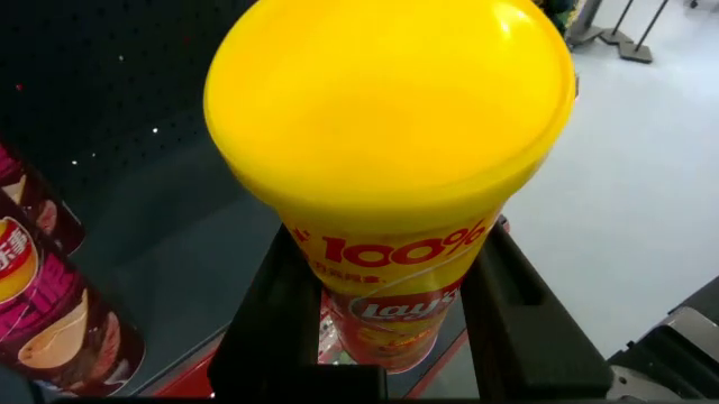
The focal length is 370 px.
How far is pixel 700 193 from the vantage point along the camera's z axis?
68.34 inches

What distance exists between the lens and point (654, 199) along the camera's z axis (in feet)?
5.984

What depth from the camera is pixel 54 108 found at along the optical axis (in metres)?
0.414

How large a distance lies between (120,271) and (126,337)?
114 millimetres

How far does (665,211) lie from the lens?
5.712 feet

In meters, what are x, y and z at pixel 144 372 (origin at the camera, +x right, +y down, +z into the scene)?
(-0.183, 0.138, 0.307)

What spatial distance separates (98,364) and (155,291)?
0.101 m

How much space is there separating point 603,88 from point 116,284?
2.663 meters

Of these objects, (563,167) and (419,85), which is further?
(563,167)

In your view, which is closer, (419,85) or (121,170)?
(419,85)

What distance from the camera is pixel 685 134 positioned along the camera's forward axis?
2.048m

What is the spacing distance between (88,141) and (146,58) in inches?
4.94

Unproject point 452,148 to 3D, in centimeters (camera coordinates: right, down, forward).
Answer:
(1.3, -0.9, 5.5)

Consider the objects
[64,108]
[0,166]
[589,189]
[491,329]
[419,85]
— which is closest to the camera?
[419,85]

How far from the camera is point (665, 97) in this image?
7.408 feet

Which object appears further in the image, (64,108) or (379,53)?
(64,108)

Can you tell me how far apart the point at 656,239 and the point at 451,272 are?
2000 millimetres

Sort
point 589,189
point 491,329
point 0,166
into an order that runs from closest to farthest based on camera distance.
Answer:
point 491,329 → point 0,166 → point 589,189

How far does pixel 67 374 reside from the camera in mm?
255

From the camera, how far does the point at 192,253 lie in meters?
0.398

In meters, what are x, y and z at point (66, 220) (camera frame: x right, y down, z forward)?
(-0.313, 0.014, 0.387)

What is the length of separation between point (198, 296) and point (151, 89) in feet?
0.953

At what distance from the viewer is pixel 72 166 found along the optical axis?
45.1cm
